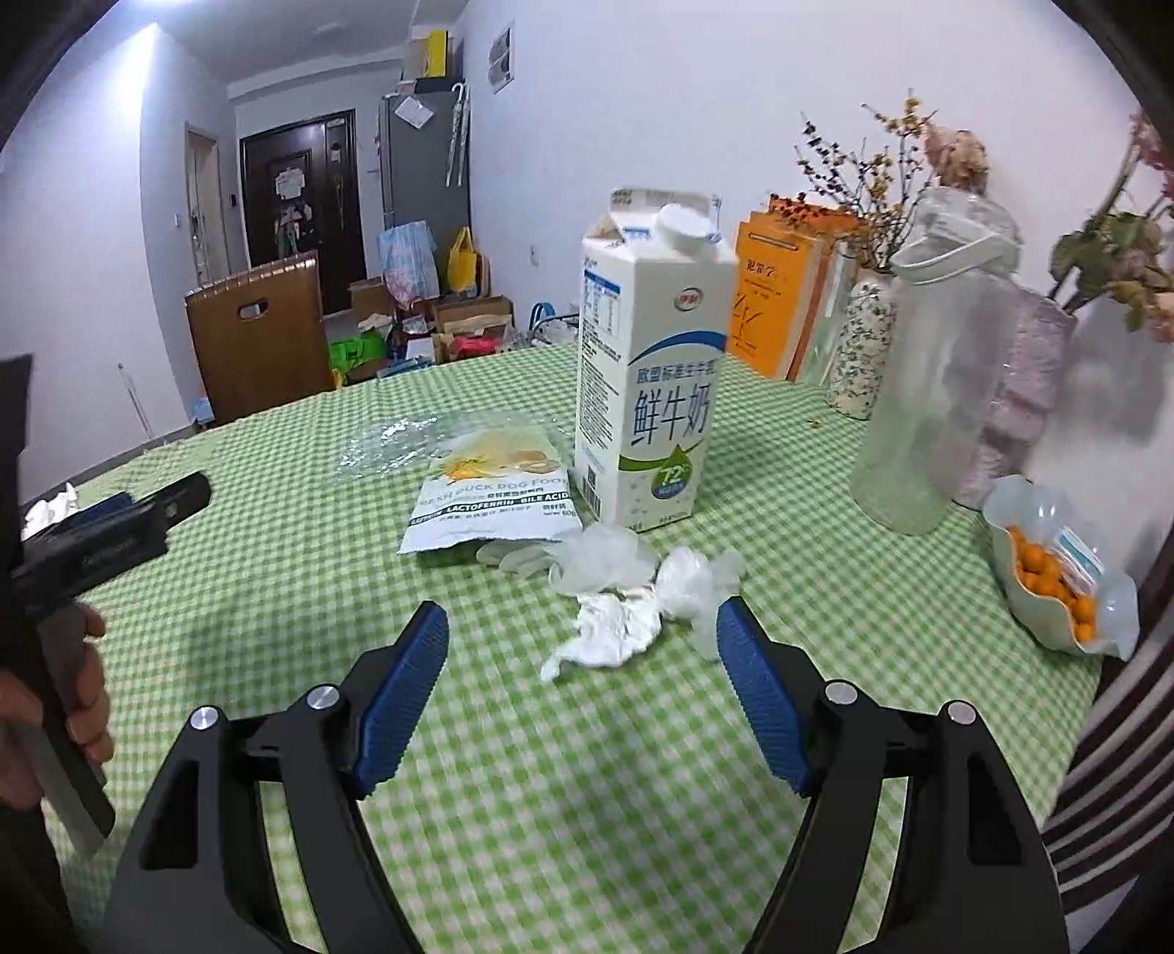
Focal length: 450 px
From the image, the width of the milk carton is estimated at nine centimetres.
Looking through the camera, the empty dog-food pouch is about thirty-two centimetres away.
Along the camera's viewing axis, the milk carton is twenty-four centimetres out.
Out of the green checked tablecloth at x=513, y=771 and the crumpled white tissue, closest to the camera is the green checked tablecloth.
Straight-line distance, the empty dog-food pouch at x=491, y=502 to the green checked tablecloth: eighteen centimetres.
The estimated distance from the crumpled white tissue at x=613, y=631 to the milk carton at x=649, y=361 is fifteen centimetres.
